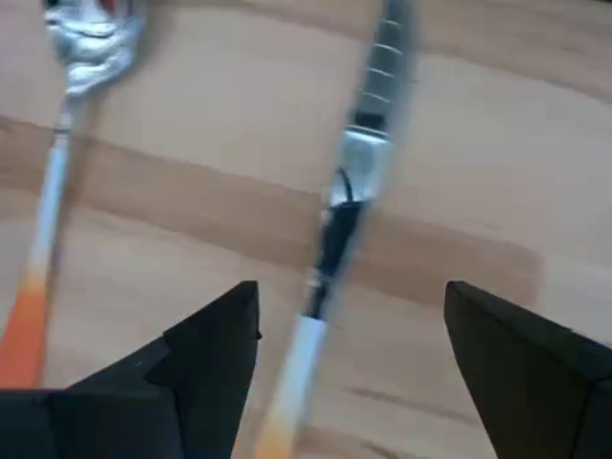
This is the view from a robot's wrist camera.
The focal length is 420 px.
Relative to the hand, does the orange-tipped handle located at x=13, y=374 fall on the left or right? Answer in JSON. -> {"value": "left"}
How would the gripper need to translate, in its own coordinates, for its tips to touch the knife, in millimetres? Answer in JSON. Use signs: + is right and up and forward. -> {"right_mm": 8, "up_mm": 32, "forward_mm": 71}
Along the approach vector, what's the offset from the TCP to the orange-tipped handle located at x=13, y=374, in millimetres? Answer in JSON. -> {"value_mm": 49}
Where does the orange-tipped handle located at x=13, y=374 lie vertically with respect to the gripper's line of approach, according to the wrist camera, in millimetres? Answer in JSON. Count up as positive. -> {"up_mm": -64}
